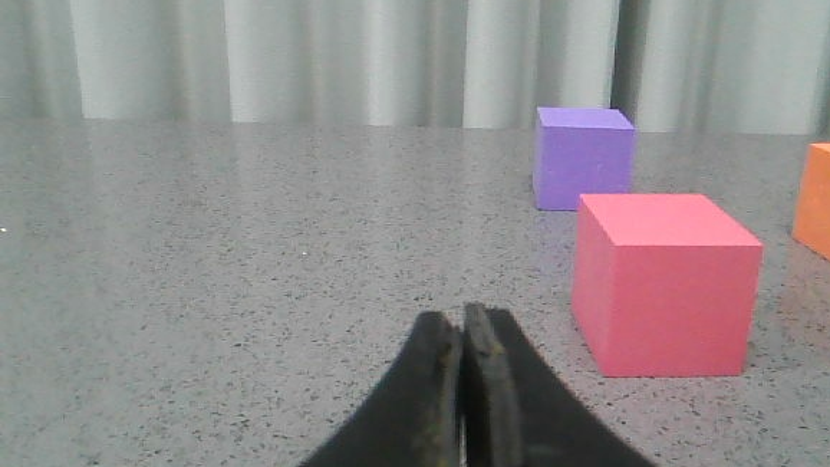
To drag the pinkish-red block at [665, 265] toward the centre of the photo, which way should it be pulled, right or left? Left
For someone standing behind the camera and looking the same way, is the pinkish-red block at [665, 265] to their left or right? Right
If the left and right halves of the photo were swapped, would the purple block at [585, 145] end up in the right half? No
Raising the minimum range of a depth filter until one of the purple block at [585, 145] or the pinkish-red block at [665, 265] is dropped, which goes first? The pinkish-red block
